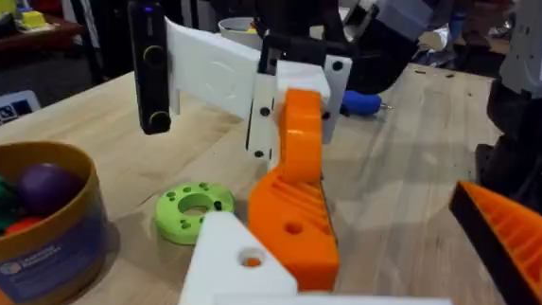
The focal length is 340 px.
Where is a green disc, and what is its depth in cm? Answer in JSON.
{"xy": [207, 197], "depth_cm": 40.0}
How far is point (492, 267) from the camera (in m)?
0.165
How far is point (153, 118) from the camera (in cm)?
31.9
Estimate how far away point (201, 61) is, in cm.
28.3
